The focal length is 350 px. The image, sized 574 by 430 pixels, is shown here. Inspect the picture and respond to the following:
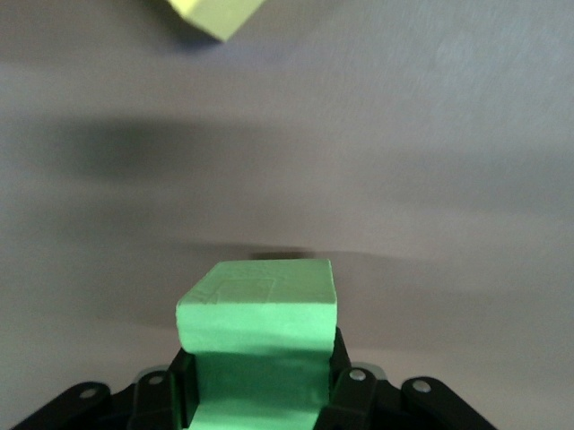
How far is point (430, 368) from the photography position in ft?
0.735

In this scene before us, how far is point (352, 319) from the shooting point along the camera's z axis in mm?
217

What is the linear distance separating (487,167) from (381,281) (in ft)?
0.280

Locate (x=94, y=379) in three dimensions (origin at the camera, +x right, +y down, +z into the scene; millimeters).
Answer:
(-138, 116, 243)

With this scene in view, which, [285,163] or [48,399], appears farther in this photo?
[48,399]

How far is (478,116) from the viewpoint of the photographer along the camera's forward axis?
17.3cm

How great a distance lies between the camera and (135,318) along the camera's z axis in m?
0.224

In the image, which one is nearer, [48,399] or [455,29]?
[455,29]

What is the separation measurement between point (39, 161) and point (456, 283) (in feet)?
0.828

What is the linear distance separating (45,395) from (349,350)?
22.2 cm

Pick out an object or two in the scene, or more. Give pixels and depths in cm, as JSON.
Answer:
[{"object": "green block", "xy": [259, 333], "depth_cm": 12.4}]

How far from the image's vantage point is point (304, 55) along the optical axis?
170 millimetres

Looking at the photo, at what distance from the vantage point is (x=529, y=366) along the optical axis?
219 mm

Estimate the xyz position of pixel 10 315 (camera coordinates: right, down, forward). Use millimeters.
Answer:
(-187, 67, 230)

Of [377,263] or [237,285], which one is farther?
[377,263]

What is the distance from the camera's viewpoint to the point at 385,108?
0.175 m

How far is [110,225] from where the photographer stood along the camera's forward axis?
20.6cm

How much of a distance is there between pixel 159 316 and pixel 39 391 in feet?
0.393
